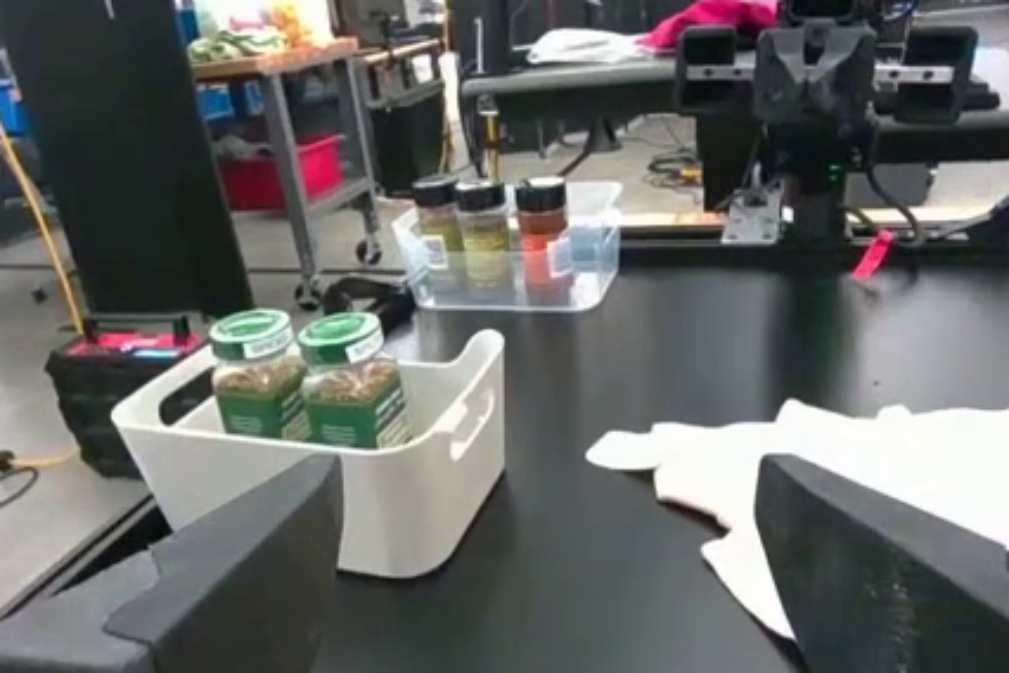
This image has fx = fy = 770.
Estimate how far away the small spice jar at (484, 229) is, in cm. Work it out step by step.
Actual size: about 9.4 cm
Edges: (479, 180), (490, 286)
Apparent size = sqrt((490 - 479)^2 + (286 - 180)^2) = 107 px
Distance = focal length * actual size / apparent size = 770 * 9.4 / 107 = 67.6 cm
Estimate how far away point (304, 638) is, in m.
0.09
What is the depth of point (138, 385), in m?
1.98
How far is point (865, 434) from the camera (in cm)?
43.4
